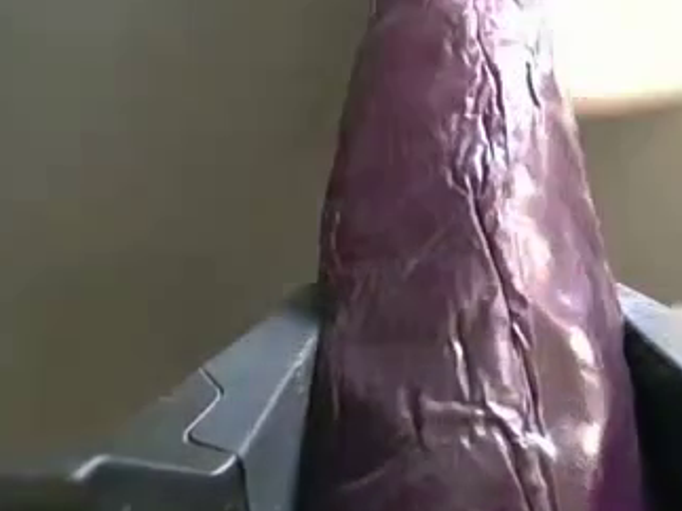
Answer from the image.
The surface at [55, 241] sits 197 mm from the camera.
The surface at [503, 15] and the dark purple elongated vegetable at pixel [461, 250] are 37 mm apart.
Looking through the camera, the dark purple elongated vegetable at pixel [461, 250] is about 77 mm away.
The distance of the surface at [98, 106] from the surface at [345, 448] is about 159 mm.
